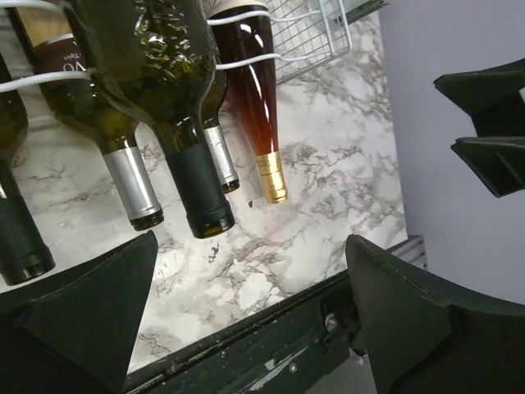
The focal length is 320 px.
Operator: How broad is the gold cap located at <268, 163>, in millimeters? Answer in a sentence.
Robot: For the gold cap located at <268, 163>, the width is 27 mm.
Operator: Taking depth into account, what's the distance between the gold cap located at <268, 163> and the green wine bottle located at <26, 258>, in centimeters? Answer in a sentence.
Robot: The gold cap located at <268, 163> and the green wine bottle located at <26, 258> are 25.6 cm apart.
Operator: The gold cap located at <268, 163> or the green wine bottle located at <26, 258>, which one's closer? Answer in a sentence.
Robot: Depth-wise, of the green wine bottle located at <26, 258> and the gold cap located at <268, 163>, the nearer is the green wine bottle.
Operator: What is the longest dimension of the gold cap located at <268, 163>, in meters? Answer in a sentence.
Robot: The actual length of the gold cap located at <268, 163> is close to 0.060 m.
